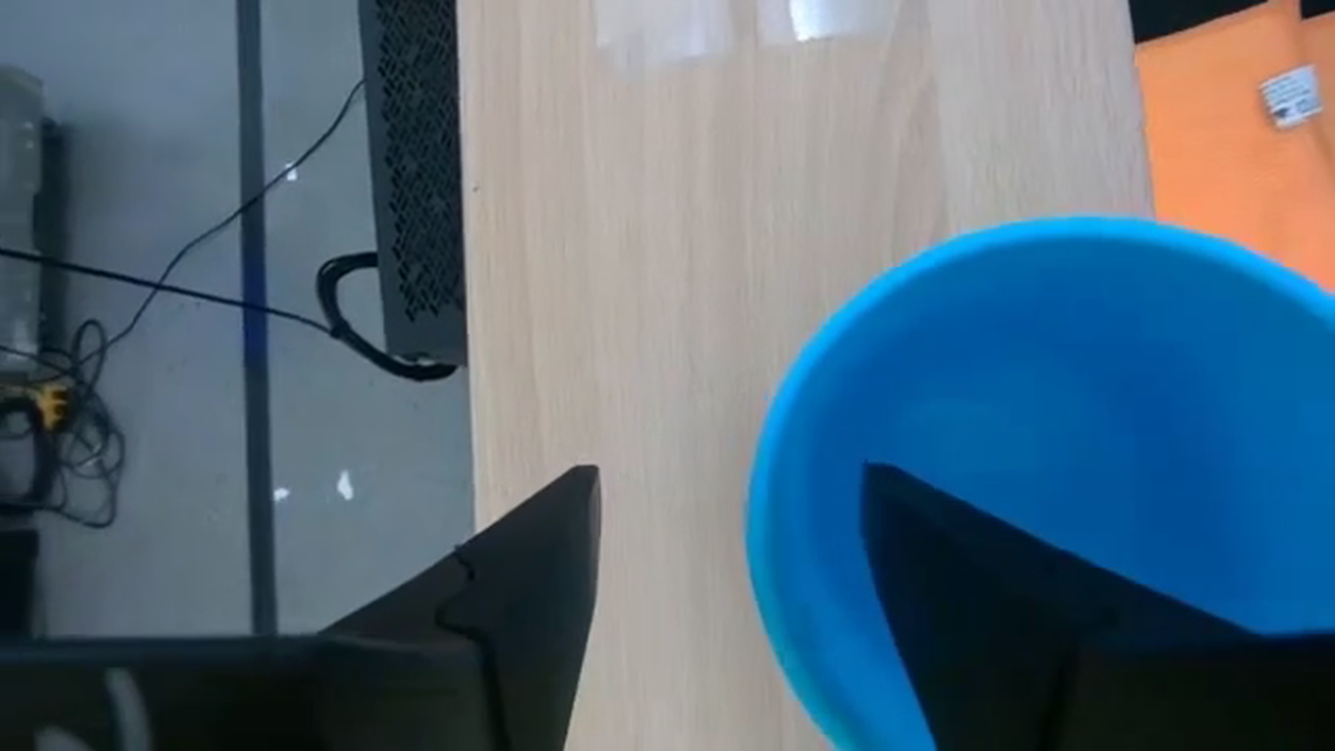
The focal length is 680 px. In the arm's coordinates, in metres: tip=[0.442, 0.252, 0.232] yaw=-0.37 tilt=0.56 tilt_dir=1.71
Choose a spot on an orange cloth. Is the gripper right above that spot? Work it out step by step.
Orange cloth: at (1240, 174)
Spot straight below the gripper: (801, 489)
Error right in the image ≈ 0.172 m
Error up in the image ≈ 0.129 m
Image right, in the arm's axes = (cos(yaw), sin(yaw)) = (cos(-0.37), sin(-0.37)) = (0.932, -0.362)
Image up, in the arm's axes = (-sin(yaw), cos(yaw)) = (0.362, 0.932)
Move = error right × image right + error up × image up = 0.172 × (0.932, -0.362) + 0.129 × (0.362, 0.932) = (0.207, 0.058) m
Goal = tip + move = (0.442, 0.252) + (0.207, 0.058) = (0.649, 0.310) m
Length of the move = √(0.207² + 0.058²) = 0.215 m
Lined up (within 0.02 m)? 0.215 ≥ 0.02, so no
